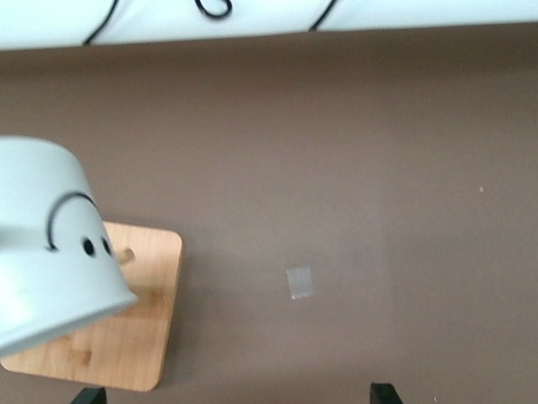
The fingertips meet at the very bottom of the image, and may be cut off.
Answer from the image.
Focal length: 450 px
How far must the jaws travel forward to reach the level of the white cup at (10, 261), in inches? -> 0.7 inches.
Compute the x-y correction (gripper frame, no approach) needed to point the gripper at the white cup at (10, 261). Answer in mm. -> 94 millimeters to the left and 47 millimeters up.
